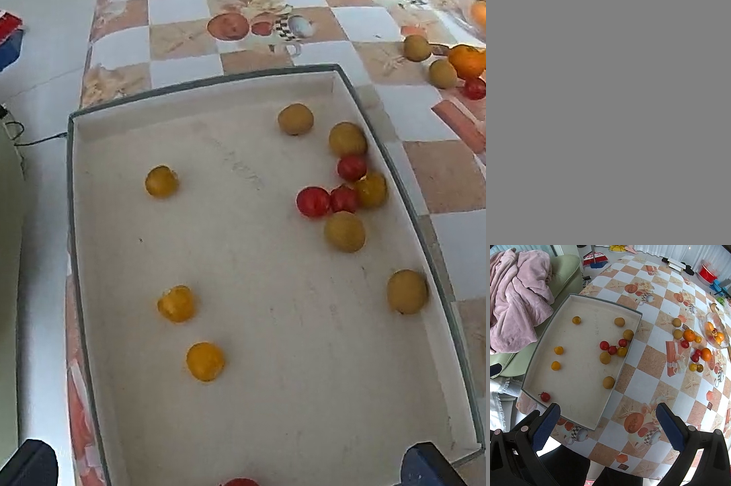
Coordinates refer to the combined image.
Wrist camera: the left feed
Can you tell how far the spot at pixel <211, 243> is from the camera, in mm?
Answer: That's 269 millimetres.
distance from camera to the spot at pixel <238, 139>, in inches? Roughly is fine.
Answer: Depth: 12 inches.
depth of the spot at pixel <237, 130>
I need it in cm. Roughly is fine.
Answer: The depth is 31 centimetres.
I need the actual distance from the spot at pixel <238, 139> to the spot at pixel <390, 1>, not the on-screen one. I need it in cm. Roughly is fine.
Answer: Straight line: 28 centimetres.
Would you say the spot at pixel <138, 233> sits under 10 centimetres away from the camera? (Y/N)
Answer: N
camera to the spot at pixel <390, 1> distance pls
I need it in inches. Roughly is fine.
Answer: The spot at pixel <390, 1> sits about 16 inches away.
